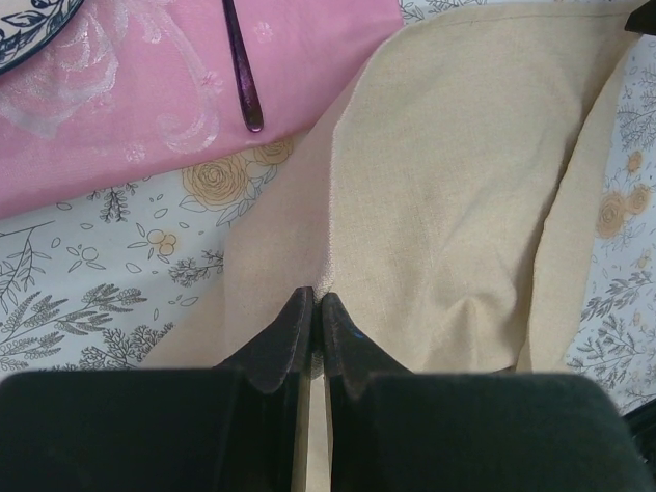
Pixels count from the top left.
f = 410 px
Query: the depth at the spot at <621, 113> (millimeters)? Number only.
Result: 371
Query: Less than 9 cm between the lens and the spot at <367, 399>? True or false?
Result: true
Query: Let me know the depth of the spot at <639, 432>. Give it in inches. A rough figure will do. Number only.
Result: 18
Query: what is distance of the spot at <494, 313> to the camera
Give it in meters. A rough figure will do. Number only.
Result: 0.35
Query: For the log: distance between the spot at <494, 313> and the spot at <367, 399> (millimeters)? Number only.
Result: 345
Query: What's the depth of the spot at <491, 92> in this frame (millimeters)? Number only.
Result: 313
